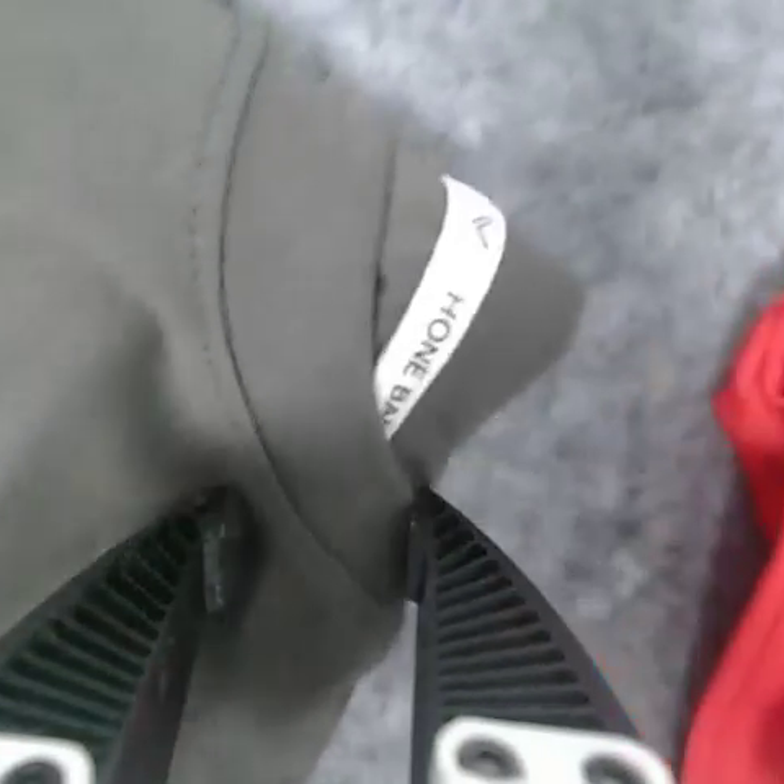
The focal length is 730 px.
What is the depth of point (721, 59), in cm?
12.3
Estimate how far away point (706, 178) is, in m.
0.126
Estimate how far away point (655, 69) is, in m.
0.121
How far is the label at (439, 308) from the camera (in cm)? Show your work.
Physical span ≈ 4.1 cm
Edge pixels: (397, 429), (480, 194)
Apparent span = sqrt((480 - 397)^2 + (429 - 194)^2) = 249 px
Distance = focal length * physical span / apparent span = 730 * 4.1 / 249 = 12.0 cm
